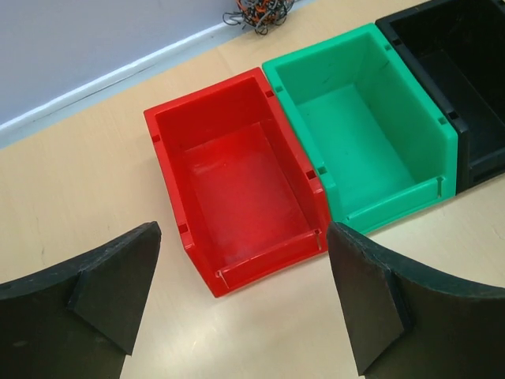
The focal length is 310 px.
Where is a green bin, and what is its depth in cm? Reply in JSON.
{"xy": [377, 140], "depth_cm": 34.0}
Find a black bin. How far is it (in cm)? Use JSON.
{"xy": [450, 41], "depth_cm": 35.4}
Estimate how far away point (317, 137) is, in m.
0.347
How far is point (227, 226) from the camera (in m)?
0.323
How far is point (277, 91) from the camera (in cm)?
28.5
